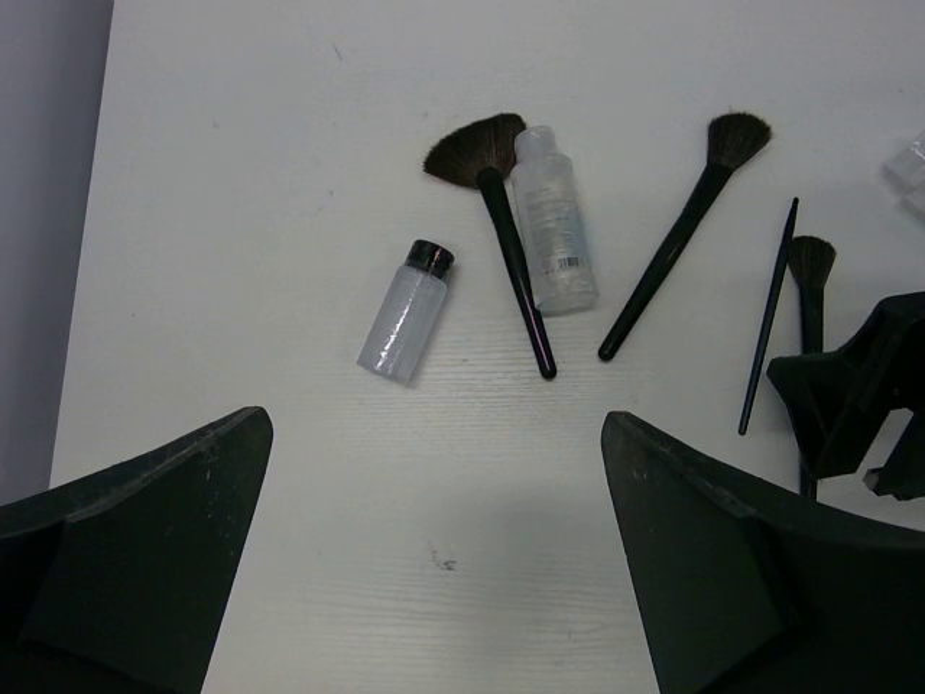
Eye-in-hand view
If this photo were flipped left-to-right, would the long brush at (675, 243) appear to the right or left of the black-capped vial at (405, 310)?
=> left
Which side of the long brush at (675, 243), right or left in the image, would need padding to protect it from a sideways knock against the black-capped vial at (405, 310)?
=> left
